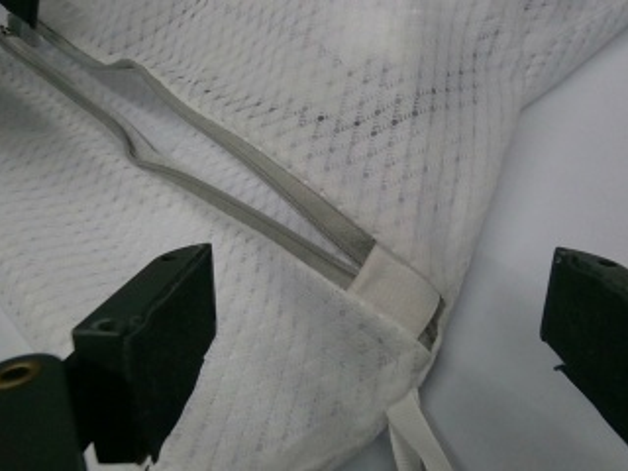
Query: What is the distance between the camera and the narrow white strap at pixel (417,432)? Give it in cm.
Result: 11.4 cm
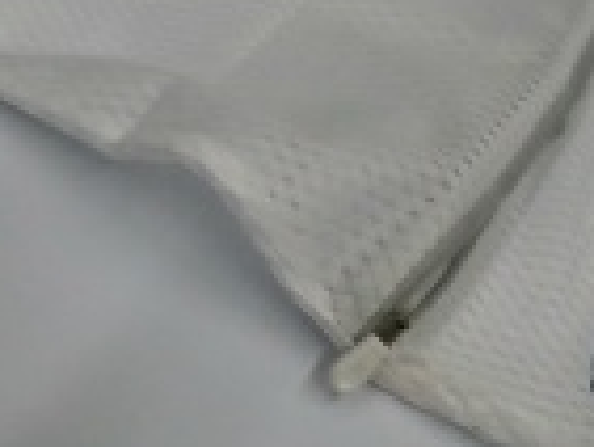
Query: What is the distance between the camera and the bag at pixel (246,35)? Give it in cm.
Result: 35.6 cm
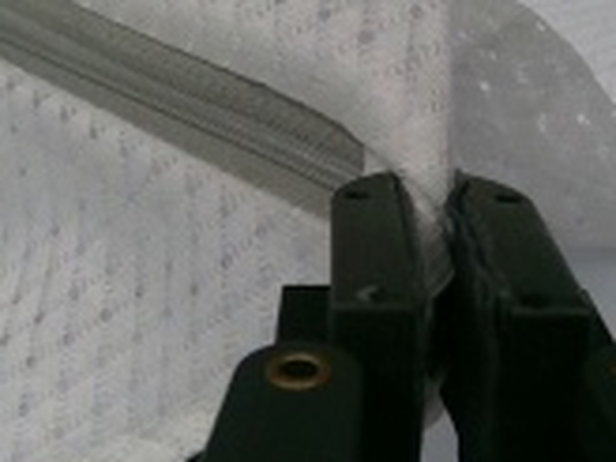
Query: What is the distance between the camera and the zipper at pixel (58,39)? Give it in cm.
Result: 14.1 cm
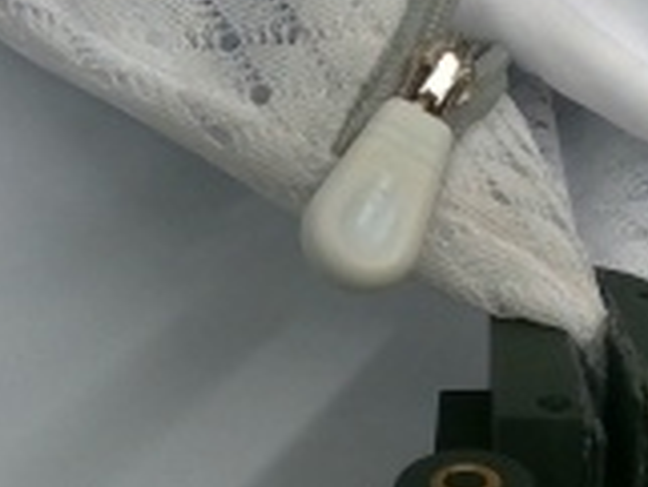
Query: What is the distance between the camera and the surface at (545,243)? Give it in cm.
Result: 8.3 cm
